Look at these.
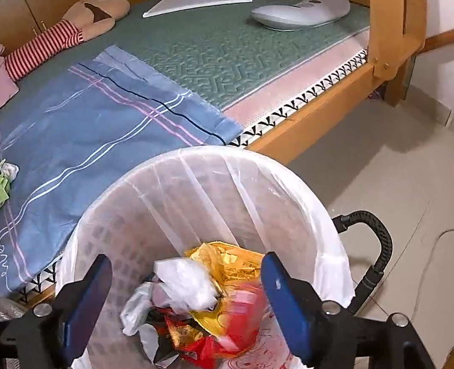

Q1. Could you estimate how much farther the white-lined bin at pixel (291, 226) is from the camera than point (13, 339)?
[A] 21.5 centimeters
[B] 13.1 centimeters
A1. A

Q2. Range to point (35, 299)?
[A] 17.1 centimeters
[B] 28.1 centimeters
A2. B

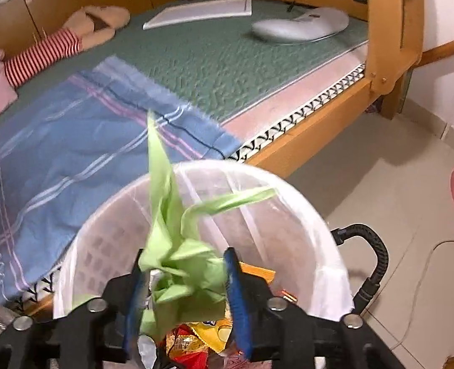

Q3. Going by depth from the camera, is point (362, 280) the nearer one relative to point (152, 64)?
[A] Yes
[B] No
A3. A

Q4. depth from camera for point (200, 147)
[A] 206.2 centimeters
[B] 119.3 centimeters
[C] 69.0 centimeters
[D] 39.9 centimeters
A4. D

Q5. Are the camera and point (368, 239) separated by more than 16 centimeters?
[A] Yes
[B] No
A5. A

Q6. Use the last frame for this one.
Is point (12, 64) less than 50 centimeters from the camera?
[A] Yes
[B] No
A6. B

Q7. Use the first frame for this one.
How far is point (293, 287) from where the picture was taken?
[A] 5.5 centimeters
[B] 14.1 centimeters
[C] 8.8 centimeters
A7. C

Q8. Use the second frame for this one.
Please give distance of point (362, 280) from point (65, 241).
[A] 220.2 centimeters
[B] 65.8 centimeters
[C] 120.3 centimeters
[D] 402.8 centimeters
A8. B

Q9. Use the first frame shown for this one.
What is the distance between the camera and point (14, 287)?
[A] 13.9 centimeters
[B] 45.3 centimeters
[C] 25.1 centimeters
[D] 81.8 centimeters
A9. C

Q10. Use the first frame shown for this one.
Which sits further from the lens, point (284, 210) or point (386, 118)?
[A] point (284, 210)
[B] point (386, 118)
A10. B

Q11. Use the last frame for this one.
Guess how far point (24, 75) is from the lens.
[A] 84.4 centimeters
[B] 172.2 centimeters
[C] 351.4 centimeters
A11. A

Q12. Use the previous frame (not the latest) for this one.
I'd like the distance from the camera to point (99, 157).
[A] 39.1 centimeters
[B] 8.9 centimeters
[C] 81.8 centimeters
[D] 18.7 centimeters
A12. A

